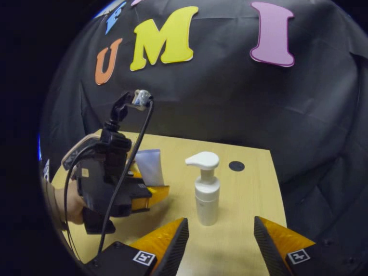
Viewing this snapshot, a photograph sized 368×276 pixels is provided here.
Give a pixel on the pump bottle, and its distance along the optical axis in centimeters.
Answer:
(206,187), 24.6 centimeters

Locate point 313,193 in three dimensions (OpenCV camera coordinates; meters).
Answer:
(0.757, 0.348, 0.649)

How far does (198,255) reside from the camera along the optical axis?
0.237 meters

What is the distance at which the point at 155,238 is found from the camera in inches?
3.81

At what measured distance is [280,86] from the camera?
1.689 ft

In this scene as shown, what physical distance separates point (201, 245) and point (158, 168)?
8.27 inches

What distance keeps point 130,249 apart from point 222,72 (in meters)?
0.647

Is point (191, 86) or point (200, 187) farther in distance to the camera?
point (191, 86)

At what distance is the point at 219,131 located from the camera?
2.265 ft

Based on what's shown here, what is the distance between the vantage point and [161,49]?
1.987ft

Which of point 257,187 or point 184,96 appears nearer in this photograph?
point 257,187

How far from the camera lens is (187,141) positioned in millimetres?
723

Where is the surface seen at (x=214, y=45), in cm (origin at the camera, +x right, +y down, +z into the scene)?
(9.2, -42.8, 52.9)

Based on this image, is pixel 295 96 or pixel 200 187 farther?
pixel 295 96

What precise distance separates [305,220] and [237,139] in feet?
2.477

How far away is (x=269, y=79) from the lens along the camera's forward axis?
517mm

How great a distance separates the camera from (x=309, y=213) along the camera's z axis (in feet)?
2.034

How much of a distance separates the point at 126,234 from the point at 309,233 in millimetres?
1007
